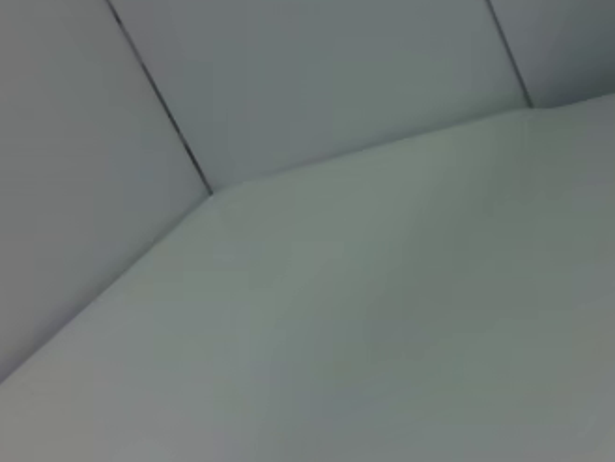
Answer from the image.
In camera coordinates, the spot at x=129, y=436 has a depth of 800 mm.
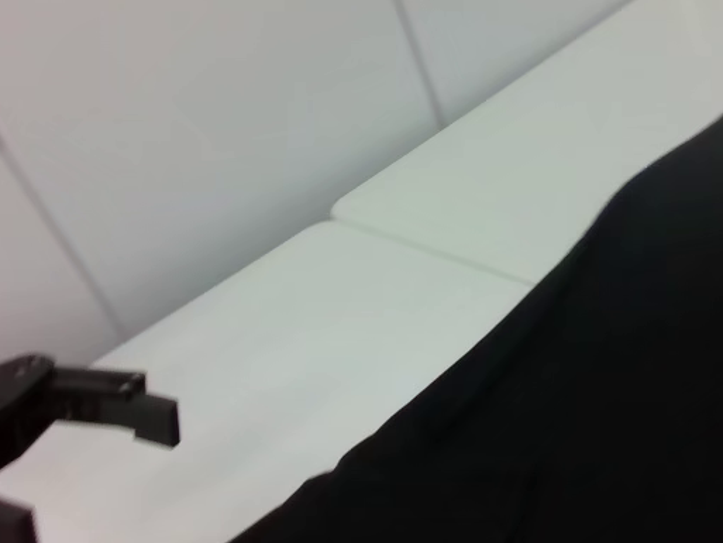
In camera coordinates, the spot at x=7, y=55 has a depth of 701 mm.
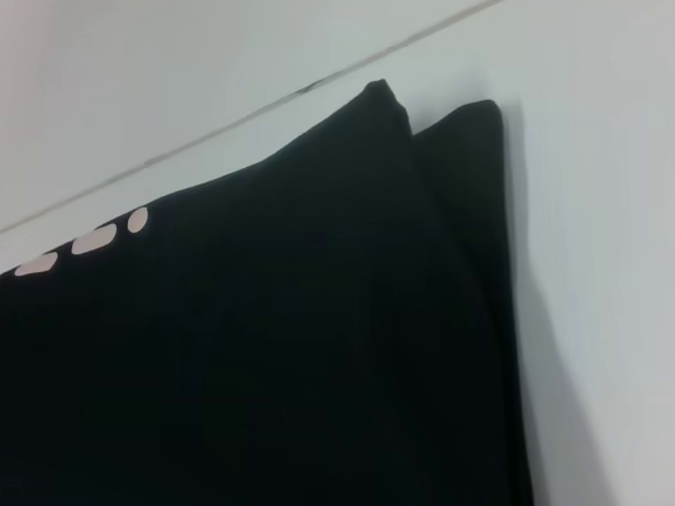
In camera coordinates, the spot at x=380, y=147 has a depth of 324 mm.
